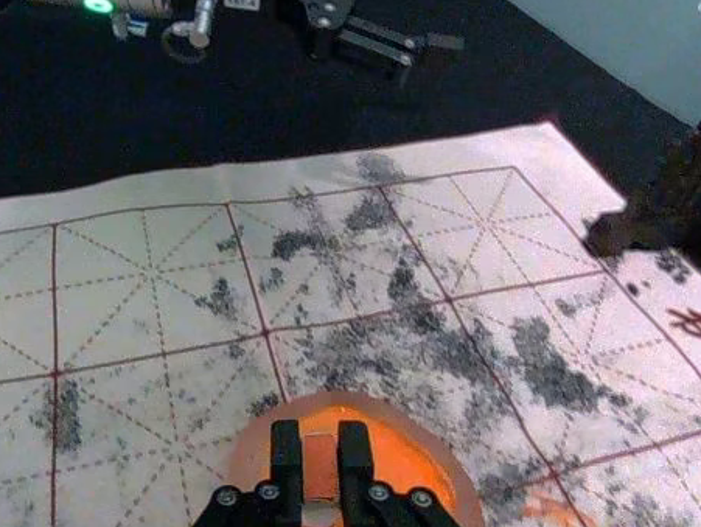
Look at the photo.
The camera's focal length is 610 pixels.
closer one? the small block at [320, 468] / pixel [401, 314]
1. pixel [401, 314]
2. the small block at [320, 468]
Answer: 2.
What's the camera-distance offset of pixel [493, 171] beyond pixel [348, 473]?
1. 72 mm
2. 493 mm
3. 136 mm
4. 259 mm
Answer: 4.
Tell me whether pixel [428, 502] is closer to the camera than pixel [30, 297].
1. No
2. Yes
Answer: 2.
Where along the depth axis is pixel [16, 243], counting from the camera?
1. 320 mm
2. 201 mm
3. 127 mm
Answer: 1.
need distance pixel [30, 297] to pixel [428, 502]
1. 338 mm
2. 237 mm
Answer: 2.
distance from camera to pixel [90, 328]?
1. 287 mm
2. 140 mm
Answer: 1.
